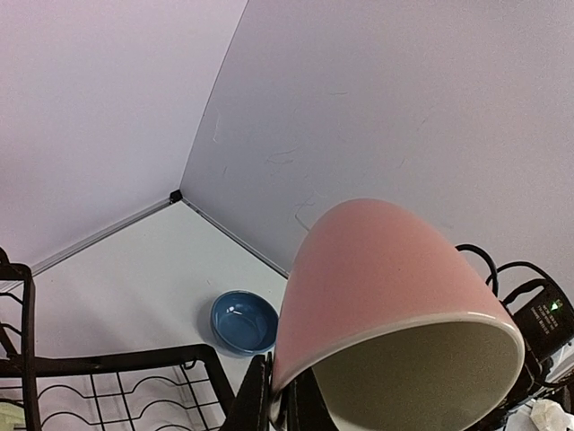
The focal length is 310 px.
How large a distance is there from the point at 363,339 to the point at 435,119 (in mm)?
494

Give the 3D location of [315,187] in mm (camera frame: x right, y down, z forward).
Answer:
(70, -44, 583)

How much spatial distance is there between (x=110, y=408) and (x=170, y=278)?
25.9 cm

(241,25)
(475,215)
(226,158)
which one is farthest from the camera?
(226,158)

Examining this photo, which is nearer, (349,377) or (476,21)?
(349,377)

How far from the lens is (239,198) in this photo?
26.04 inches

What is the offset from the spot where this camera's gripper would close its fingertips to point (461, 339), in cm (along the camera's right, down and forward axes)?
(7.2, -0.2, 0.5)

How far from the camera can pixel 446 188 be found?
482 millimetres

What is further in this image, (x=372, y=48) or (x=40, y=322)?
(x=372, y=48)

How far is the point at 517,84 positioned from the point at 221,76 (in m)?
0.555

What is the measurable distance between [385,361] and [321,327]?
7.5 centimetres

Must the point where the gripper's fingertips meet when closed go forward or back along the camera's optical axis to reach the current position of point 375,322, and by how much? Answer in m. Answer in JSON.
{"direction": "back", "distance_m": 0.031}

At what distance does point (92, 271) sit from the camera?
1.440 ft

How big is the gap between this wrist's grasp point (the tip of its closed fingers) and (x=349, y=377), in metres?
0.047

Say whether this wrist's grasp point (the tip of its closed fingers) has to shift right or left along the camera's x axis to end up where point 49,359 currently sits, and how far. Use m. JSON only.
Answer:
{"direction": "left", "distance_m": 0.248}

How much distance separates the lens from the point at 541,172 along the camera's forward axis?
0.394m

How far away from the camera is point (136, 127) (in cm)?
47.5

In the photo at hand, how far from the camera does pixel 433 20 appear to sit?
390 millimetres

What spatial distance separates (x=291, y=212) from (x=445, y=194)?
0.996 ft

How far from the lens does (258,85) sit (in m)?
0.556

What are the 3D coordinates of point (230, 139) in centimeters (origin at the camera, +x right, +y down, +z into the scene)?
(-9.9, -14.7, 62.1)

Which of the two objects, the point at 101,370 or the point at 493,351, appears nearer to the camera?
the point at 493,351

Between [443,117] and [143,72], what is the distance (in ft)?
1.608

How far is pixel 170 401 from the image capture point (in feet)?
1.059

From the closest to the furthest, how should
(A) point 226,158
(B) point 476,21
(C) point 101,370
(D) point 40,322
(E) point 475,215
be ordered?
(C) point 101,370 < (D) point 40,322 < (B) point 476,21 < (E) point 475,215 < (A) point 226,158

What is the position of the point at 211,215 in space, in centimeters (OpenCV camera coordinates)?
(-15.8, 1.1, 70.7)

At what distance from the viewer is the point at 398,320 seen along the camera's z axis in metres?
0.060
